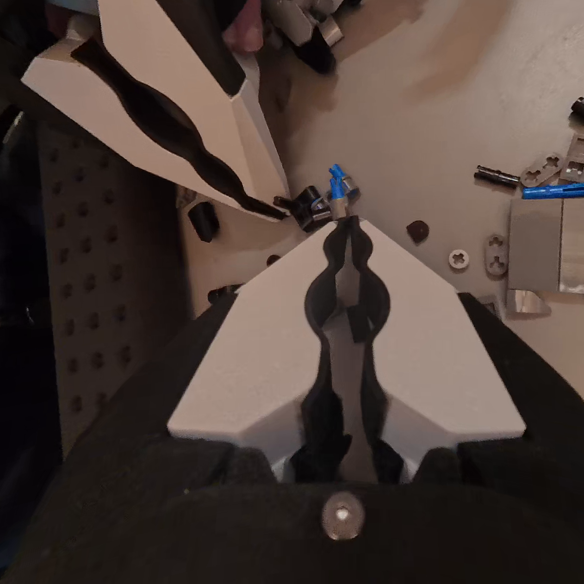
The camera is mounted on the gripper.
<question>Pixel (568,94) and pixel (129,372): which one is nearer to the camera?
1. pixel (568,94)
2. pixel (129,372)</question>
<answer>1. pixel (568,94)</answer>
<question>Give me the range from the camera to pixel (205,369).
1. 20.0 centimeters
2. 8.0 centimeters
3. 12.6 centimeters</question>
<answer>2. 8.0 centimeters</answer>
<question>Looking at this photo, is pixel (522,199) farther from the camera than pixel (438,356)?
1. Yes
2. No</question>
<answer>1. Yes</answer>
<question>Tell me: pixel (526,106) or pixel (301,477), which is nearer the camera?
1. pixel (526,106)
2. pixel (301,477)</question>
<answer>1. pixel (526,106)</answer>
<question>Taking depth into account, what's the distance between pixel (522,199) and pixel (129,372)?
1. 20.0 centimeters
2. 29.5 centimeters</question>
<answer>1. 20.0 centimeters</answer>
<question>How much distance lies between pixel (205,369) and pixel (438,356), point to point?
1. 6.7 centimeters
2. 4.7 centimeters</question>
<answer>2. 4.7 centimeters</answer>
